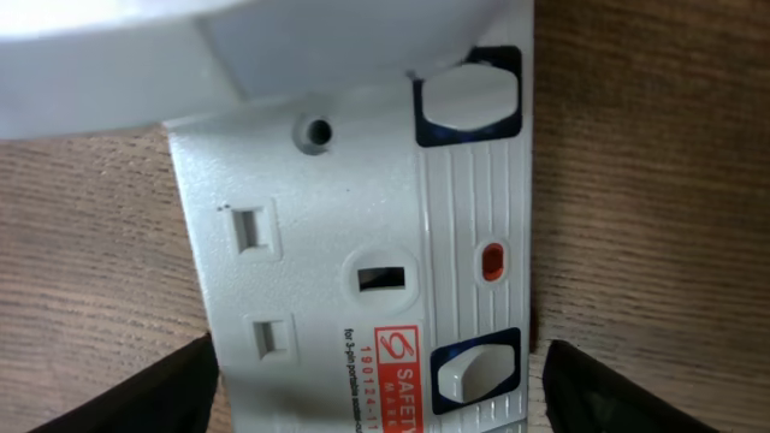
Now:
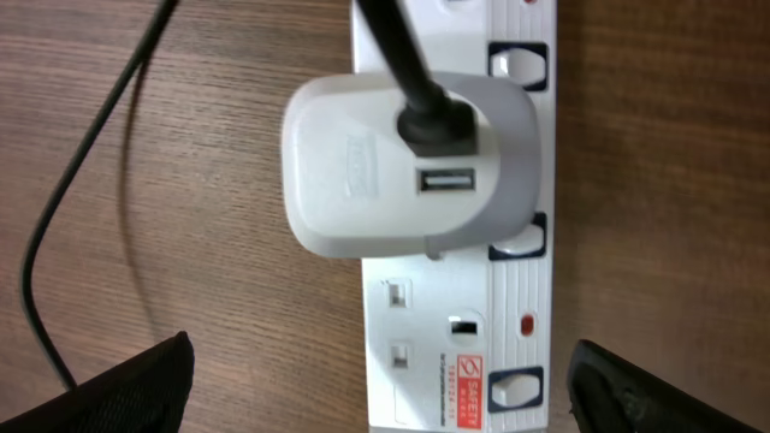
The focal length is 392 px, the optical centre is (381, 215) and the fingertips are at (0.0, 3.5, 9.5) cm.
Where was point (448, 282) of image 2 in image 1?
[344, 195]
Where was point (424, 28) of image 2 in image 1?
out of view
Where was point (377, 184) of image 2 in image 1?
out of view
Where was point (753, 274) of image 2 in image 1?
out of view
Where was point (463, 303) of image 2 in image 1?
[376, 234]
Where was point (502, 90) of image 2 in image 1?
out of view
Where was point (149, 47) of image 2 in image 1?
out of view
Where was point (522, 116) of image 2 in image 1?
out of view
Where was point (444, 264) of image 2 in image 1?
[333, 158]
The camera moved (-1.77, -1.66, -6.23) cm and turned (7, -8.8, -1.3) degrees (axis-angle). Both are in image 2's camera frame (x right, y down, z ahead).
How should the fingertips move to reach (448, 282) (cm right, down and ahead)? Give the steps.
Match in image 1: (344, 195)
Lens distortion: small
Corrected for the turn = (344, 195) rotated by (-7, 8.8, 1.3) degrees = (404, 243)
Shift in x = 404 - 448 = -44 px
Pixels from centre = 404 - 381 = 23 px
Depth = (focal length × move right - pixels from centre × move ahead) / shift = (392 × (-1.77) - 23 × (-6.23)) / (-44) = (-693.84 - (-143.29)) / (-44) = -550.55 / (-44) = 12.5 cm
Right of the camera = (x - centre x) × depth / focal length = (448 - 381) × 12.5 / 392 = 2.1 cm
Down from the camera = (y - centre y) × depth / focal length = (282 - 215) × 12.5 / 392 = 2.1 cm
From the fingertips = (right, down, depth) - fingertips = (2.1, 2.1, 12.5) - (0.0, 3.5, 9.5) = (2.1, -1.4, 3.0) cm
Between the fingers? no
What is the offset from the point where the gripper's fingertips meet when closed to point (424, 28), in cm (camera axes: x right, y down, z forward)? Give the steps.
Match in image 1: out of view, so can't triangulate
Estimated depth ≈ 12.2 cm
Right of the camera = (x - centre x) × depth / focal length = (424 - 381) × 12.2 / 392 = 1.3 cm
Down from the camera = (y - centre y) × depth / focal length = (28 - 215) × 12.2 / 392 = -5.8 cm
From the fingertips = (right, down, depth) - fingertips = (1.3, -5.8, 12.2) - (0.0, 3.5, 9.5) = (1.3, -9.3, 2.7) cm
Between the fingers? no
